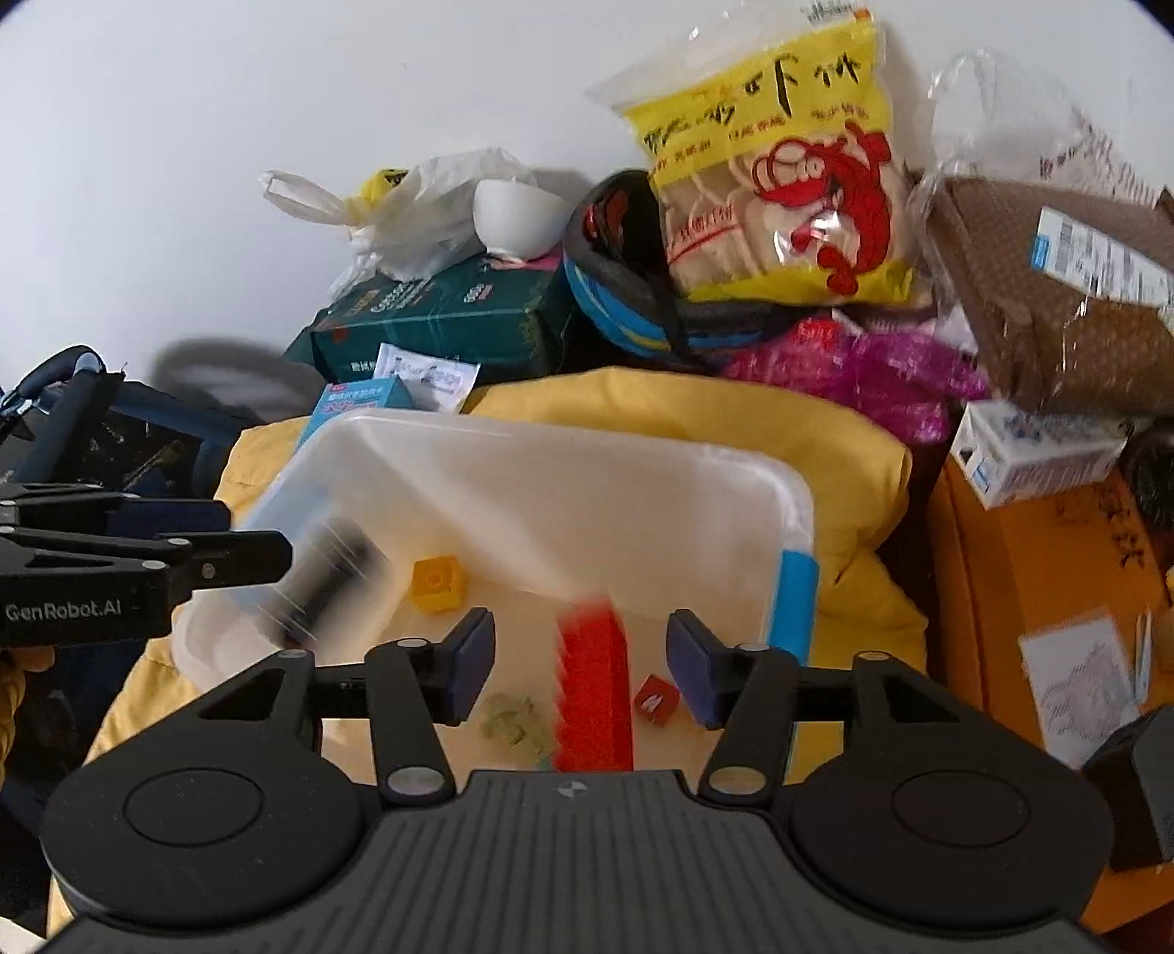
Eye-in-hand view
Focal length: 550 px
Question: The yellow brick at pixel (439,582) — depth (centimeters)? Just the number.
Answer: 37

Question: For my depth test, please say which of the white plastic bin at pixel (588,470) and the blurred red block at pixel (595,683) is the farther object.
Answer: white plastic bin

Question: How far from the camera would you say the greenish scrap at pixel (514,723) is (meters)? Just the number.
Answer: 0.31

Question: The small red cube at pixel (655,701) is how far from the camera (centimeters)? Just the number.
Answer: 30

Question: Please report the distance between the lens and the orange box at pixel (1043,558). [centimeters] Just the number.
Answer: 22

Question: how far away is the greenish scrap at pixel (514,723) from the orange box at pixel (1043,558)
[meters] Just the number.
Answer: 0.32

